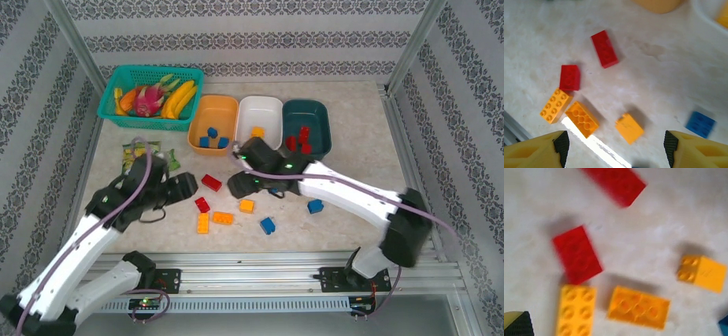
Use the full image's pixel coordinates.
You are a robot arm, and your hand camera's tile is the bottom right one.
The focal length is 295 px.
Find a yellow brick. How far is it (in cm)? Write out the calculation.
Position in the image: (575, 321)
Edges: (556, 321), (592, 325)
Size in pixels = sqrt((592 - 556)^2 + (325 - 321)^2) = 36 px
True size ≈ 3.2 cm
Depth = focal length * true size / size in pixels = 295 * 3.2 / 36 = 26.2 cm
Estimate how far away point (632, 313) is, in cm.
28.6
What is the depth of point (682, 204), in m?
0.344
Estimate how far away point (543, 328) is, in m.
0.267
